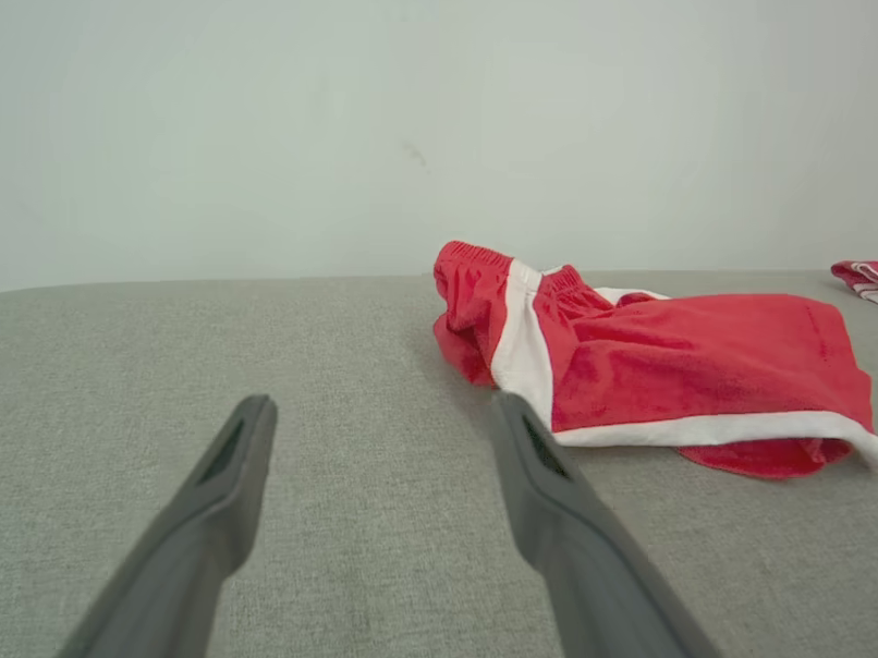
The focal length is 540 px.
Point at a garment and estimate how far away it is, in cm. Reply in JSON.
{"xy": [715, 375], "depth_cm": 25.4}
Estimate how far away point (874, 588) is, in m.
0.217
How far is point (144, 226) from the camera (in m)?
0.601
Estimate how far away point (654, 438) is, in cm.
25.6
